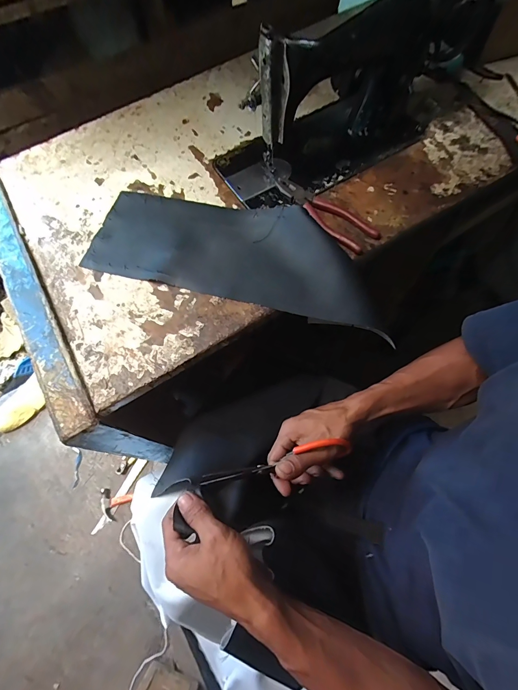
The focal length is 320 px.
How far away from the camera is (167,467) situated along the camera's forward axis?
17.49 inches

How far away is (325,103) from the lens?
0.66 m

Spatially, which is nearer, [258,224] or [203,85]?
[258,224]

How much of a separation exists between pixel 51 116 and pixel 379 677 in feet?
3.50

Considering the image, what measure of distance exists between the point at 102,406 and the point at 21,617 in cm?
96.6

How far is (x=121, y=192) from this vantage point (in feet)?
1.88

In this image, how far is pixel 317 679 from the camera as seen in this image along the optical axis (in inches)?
10.85

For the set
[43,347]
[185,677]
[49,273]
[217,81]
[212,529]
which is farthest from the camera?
[185,677]

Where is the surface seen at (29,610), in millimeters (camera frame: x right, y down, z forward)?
(-655, 758, 924)

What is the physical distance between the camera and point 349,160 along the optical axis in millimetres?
581

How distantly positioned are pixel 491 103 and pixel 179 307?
0.72 m

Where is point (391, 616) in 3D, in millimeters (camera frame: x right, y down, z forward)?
(169, 347, 415)

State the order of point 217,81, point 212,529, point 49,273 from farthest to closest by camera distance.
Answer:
point 217,81 > point 49,273 > point 212,529

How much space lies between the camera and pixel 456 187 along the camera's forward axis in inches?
21.94

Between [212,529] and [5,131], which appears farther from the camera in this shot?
[5,131]

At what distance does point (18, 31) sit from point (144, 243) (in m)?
0.55

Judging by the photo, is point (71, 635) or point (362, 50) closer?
point (362, 50)

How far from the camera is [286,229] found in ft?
1.67

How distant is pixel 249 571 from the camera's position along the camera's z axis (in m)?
0.30

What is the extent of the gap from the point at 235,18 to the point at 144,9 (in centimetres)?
19.9

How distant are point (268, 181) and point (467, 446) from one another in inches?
20.14

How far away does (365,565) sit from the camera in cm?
44.4

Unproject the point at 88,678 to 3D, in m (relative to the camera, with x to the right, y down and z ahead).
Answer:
(-0.447, 0.872, 0.849)
